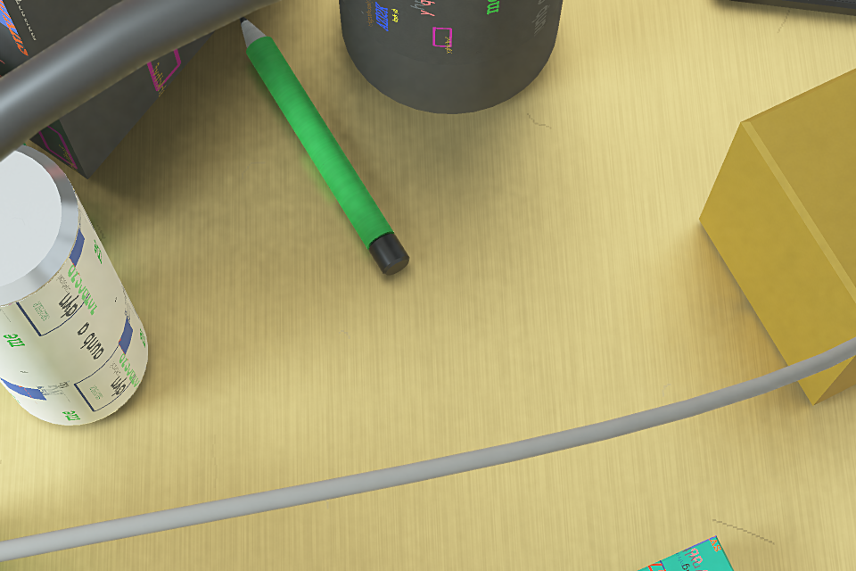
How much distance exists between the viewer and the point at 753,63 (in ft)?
2.043

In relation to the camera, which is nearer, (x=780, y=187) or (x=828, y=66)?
(x=780, y=187)

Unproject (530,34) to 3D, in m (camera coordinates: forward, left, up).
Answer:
(0.577, -0.038, 0.093)

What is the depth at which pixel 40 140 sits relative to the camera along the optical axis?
1.961 ft

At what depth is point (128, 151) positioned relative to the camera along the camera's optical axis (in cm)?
60.8

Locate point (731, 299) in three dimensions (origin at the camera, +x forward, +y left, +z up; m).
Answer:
(0.588, -0.114, -0.005)

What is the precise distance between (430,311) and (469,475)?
0.210 ft

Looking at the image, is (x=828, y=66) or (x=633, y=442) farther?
(x=828, y=66)

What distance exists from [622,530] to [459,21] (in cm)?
18.9

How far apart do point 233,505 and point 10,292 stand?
155 mm

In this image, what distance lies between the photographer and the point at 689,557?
0.526 metres

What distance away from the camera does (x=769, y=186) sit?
52.0 cm

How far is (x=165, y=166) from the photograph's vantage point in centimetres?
60.6

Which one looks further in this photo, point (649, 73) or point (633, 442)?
point (649, 73)

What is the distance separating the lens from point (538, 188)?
0.603m

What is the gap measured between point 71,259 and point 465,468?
0.171m

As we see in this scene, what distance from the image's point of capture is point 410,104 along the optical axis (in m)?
0.613
